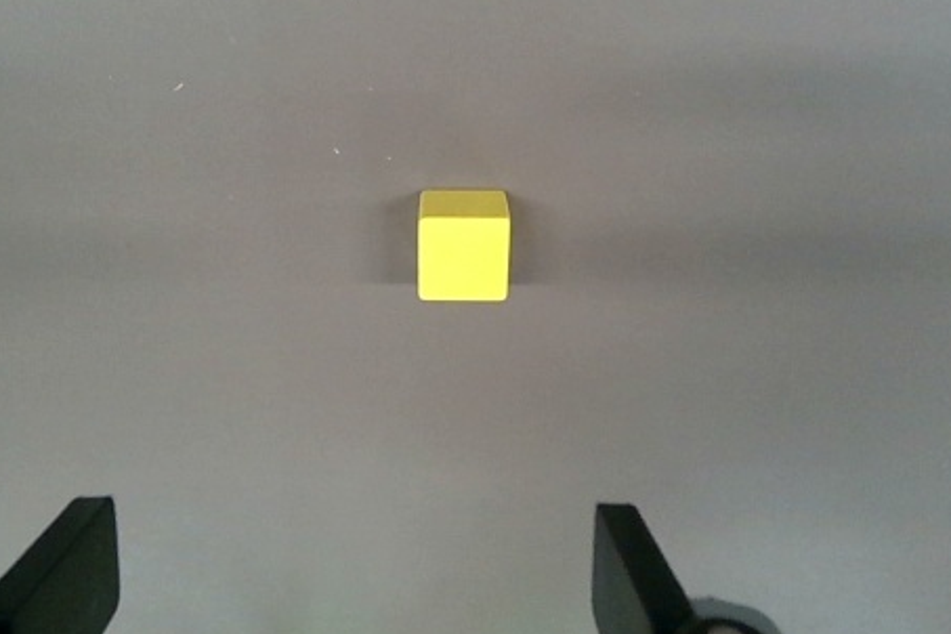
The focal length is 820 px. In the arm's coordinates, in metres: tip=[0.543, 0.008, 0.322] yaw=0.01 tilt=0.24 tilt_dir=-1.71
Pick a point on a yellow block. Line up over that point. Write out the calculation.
Yellow block: at (465, 223)
Spot straight below the gripper: (410, 138)
Error right in the image ≈ 0.031 m
Error up in the image ≈ -0.035 m
Image right, in the arm's axes = (cos(yaw), sin(yaw)) = (cos(0.01), sin(0.01)) = (1.000, 0.010)
Image up, in the arm's axes = (-sin(yaw), cos(yaw)) = (-0.010, 1.000)
Move = error right · image right + error up · image up = 0.031 · (1.000, 0.010) + (-0.035) · (-0.010, 1.000) = (0.031, -0.035) m
New position = tip + move = (0.543, 0.008) + (0.031, -0.035) = (0.574, -0.027) m
Length of the move = √(0.031² + (-0.035)²) = 0.047 m
Lined up to begin with (within 0.02 m)? 0.047 ≥ 0.02, so no
